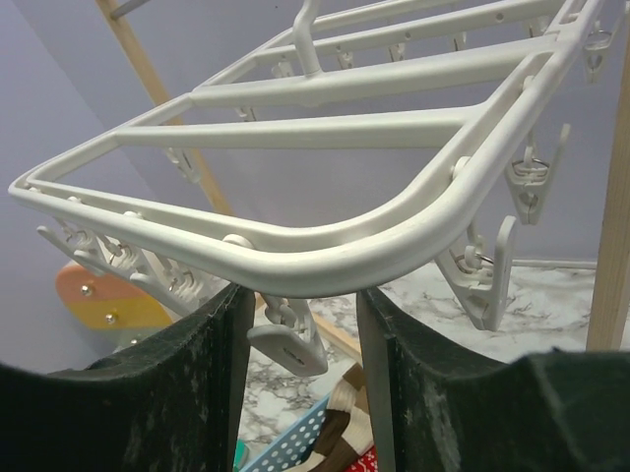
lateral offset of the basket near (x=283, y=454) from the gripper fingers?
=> 0.039m to the left.
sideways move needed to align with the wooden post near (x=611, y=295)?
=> 0.157m to the right, more or less.
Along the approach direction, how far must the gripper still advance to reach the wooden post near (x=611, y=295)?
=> 0.022m or so.
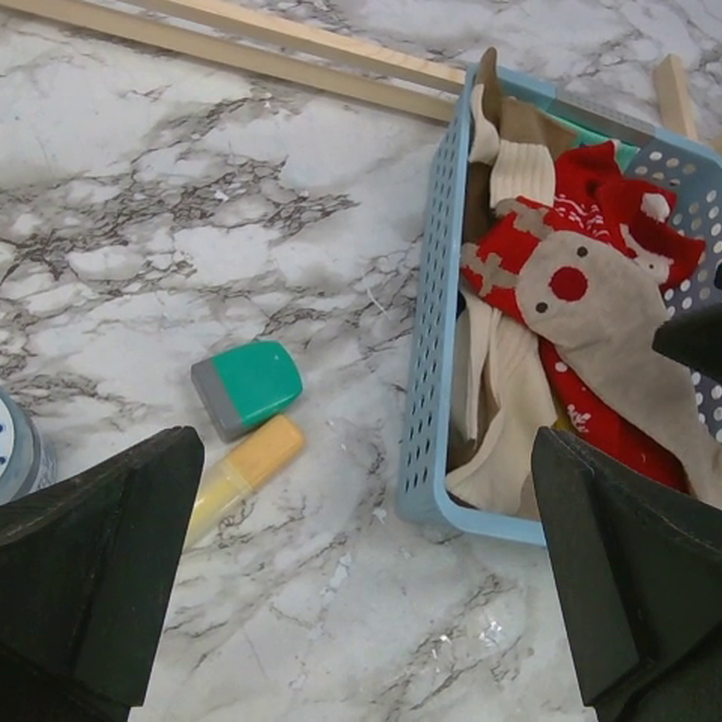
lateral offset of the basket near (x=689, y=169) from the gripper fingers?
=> 0.225m to the right.
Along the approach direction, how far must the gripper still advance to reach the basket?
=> 0.305m or so.
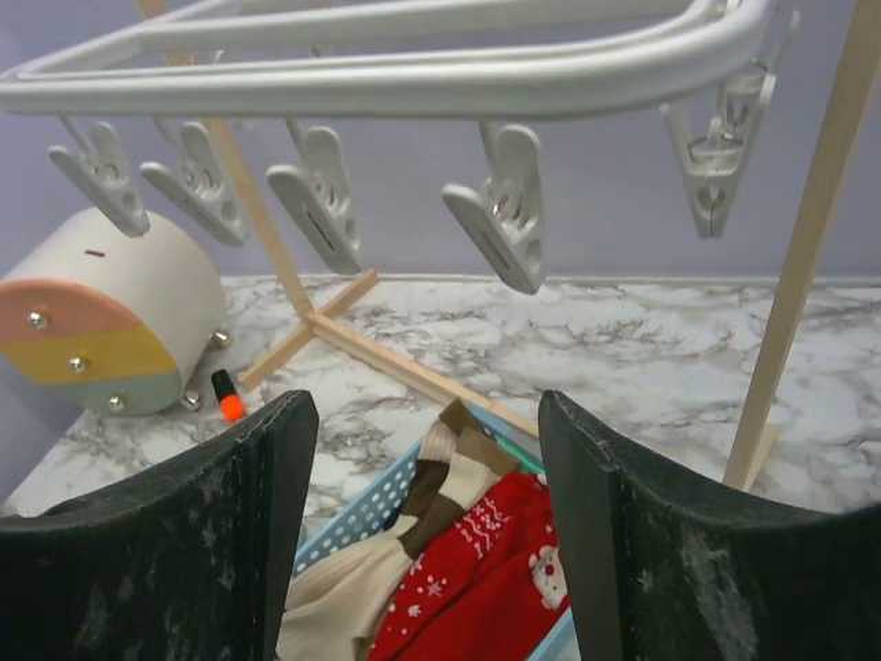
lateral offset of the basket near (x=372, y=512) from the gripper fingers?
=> 0.063m to the left.
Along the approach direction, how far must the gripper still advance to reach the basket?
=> 0.124m or so.
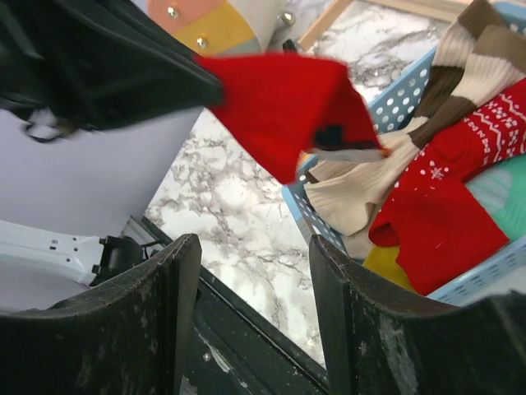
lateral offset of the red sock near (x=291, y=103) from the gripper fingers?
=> 0.020m to the right.
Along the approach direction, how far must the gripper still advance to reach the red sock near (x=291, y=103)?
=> 0.068m or so.
